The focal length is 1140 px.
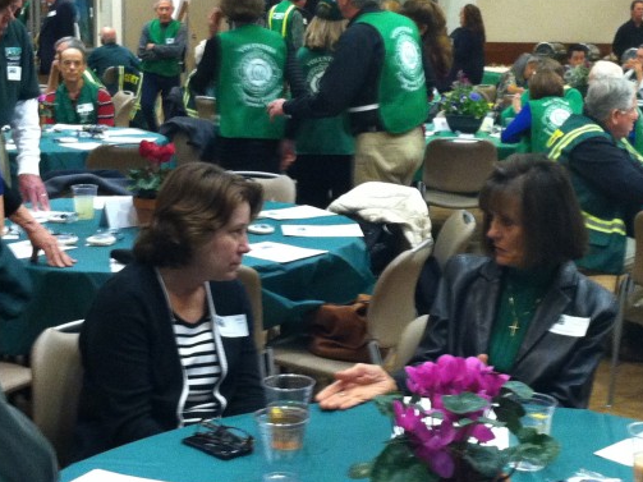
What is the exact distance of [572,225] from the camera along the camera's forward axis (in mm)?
2743

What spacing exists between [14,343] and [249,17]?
2.78 meters

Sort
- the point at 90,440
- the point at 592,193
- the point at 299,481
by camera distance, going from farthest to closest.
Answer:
the point at 592,193 → the point at 90,440 → the point at 299,481

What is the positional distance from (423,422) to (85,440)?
3.91 feet

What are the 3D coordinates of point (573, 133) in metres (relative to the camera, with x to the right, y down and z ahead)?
(1.15, -0.49, 5.15)

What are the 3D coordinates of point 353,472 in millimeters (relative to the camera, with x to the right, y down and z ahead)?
(48, 346, 1712)

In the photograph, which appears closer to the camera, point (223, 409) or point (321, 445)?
point (321, 445)

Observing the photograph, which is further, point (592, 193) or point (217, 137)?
point (217, 137)

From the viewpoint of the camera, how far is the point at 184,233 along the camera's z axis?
270cm

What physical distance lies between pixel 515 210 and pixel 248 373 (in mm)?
774

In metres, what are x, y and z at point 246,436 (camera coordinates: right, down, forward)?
(-0.15, 0.39, 2.27)

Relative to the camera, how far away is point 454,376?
1664 mm

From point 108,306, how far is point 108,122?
588cm

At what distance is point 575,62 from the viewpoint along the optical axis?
1141 centimetres

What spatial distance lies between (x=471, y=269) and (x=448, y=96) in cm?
571

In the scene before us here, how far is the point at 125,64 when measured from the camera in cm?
1039

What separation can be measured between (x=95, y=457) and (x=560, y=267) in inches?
47.7

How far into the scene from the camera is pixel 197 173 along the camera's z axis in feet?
9.41

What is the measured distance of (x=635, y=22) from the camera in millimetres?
15056

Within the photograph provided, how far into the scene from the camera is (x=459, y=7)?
16.8 metres

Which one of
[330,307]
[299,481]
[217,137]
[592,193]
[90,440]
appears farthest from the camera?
[217,137]

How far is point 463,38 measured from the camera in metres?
11.2

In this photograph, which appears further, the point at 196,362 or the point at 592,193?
the point at 592,193
